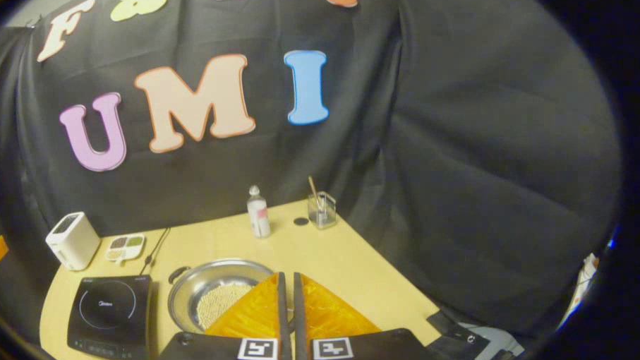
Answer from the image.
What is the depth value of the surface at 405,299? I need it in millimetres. 450
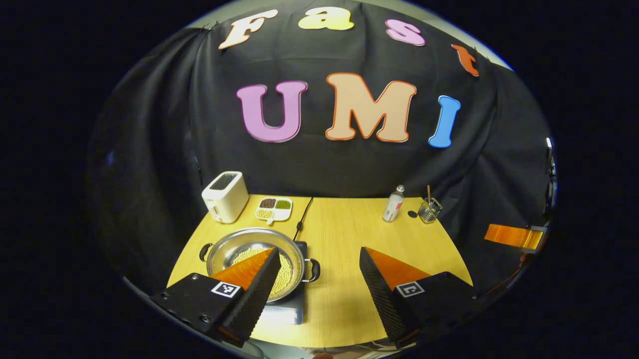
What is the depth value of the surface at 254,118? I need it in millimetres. 552
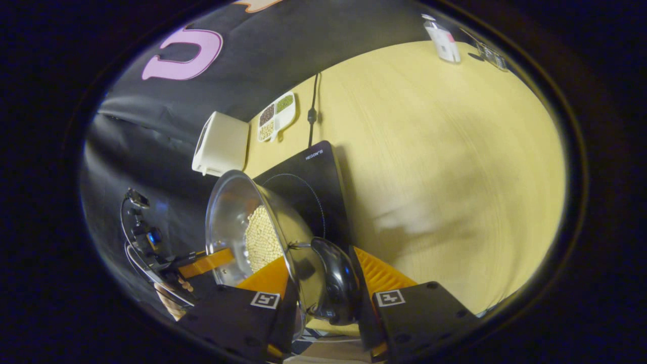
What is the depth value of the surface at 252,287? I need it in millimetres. 77
